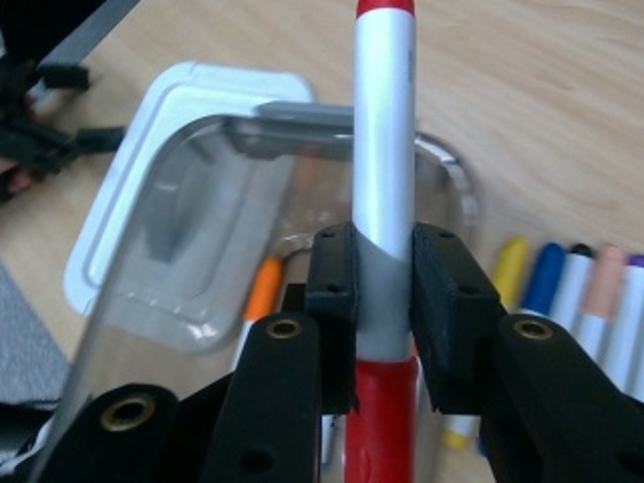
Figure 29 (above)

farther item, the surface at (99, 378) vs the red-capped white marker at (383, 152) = the surface at (99, 378)
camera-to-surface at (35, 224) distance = 0.41 meters
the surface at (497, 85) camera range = 0.33 meters
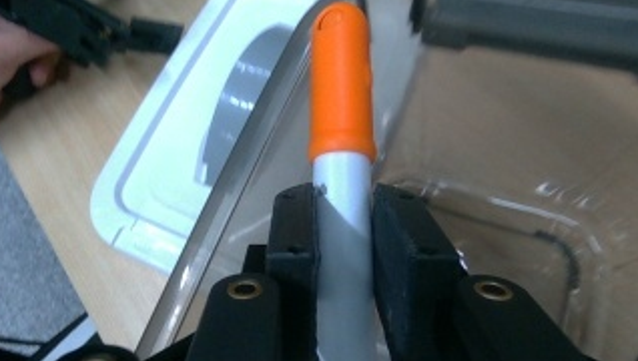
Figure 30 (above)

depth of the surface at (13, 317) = 0.95 meters
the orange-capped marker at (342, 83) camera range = 0.11 meters
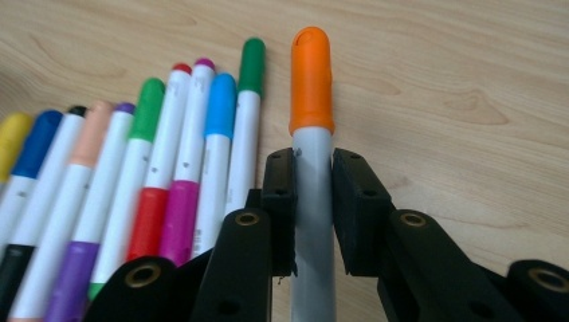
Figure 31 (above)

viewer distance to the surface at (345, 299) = 0.15 meters
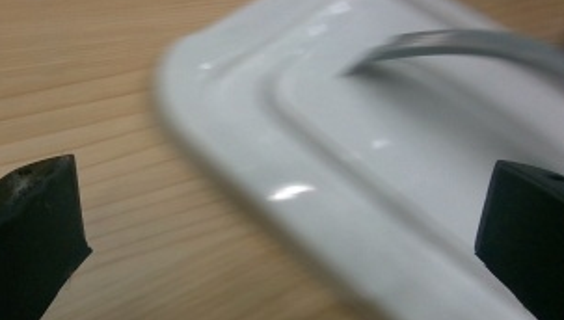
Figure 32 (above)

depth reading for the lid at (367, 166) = 0.16 meters
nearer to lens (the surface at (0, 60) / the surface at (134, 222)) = the surface at (134, 222)
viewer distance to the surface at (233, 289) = 0.13 meters
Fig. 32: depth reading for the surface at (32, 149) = 0.14 meters
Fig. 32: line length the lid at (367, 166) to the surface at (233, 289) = 0.07 meters
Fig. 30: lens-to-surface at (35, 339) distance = 0.92 meters
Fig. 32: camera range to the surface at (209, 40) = 0.17 meters
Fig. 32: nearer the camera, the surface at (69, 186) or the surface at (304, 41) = the surface at (69, 186)
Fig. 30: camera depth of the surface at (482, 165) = 0.26 meters
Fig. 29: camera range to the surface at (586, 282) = 0.26 meters
